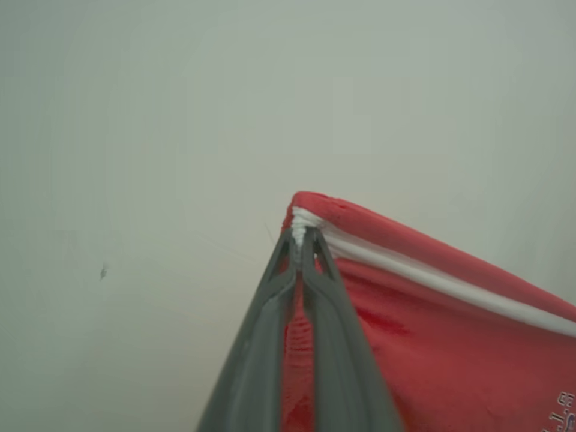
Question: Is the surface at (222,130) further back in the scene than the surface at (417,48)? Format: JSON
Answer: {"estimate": false}

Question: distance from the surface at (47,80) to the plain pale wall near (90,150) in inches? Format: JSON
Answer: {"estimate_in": 3.3}

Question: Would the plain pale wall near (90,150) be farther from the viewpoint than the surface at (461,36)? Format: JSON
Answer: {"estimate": false}

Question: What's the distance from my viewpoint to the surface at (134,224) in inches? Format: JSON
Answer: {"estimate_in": 13.0}

